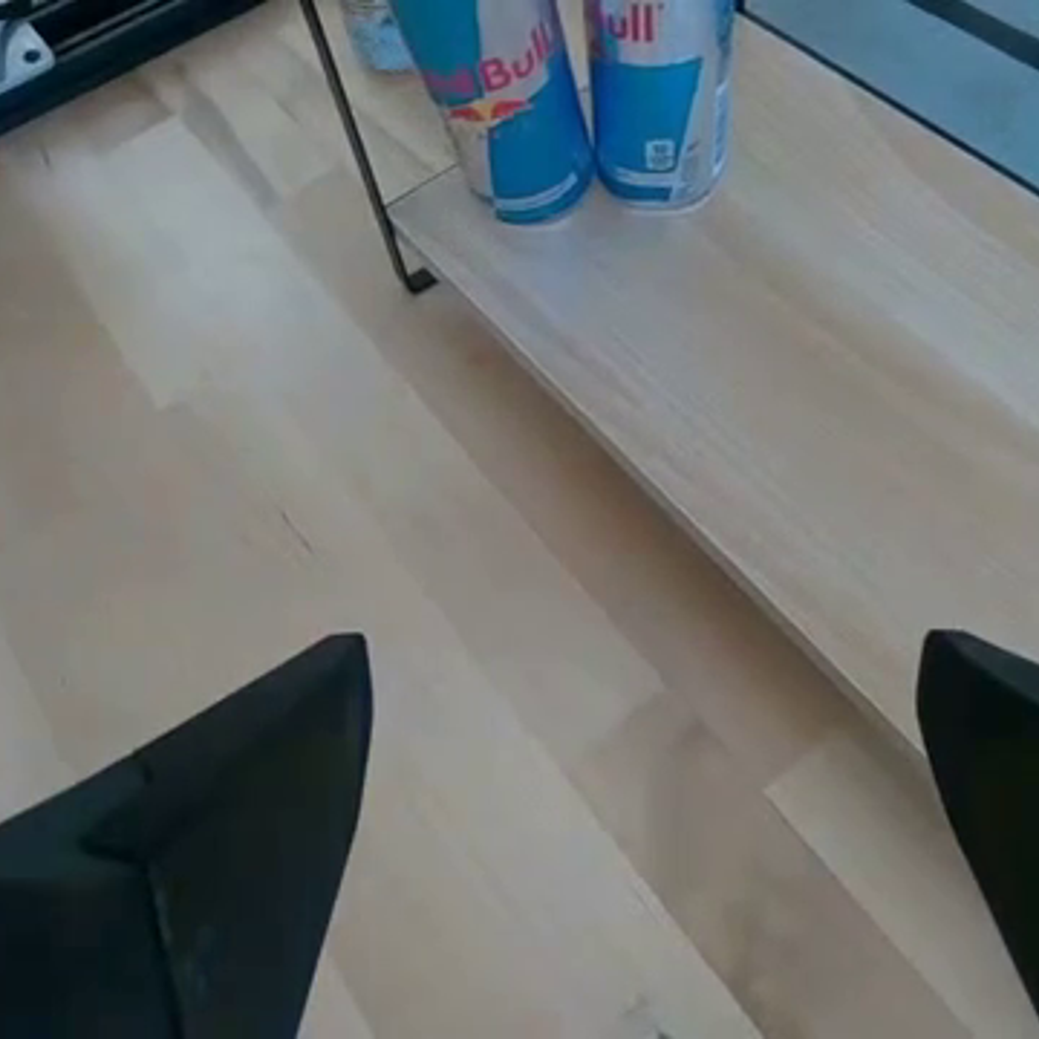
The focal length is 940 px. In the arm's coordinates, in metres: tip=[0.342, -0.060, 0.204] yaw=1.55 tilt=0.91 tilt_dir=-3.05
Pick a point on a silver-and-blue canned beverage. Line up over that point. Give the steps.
Silver-and-blue canned beverage: pixel (679, 90)
Spot straight below the gripper: (691, 931)
Error right in the picture ≈ 0.018 m
Error up in the picture ≈ 0.263 m
Picture right, in the arm's axes = (cos(yaw), sin(yaw)) = (cos(1.55), sin(1.55)) = (0.021, 1.000)
Picture up, in the arm's axes = (-sin(yaw), cos(yaw)) = (-1.000, 0.021)
Move = error right * picture right + error up * picture up = 0.018 * (0.021, 1.000) + 0.263 * (-1.000, 0.021) = (-0.263, 0.024) m
Target = tip + move = (0.342, -0.060) + (-0.263, 0.024) = (0.079, -0.036) m
Length of the move = sqrt((-0.263)^2 + 0.024^2) = 0.264 m
Lined up already (within 0.02 m)? 0.264 >= 0.02, so no
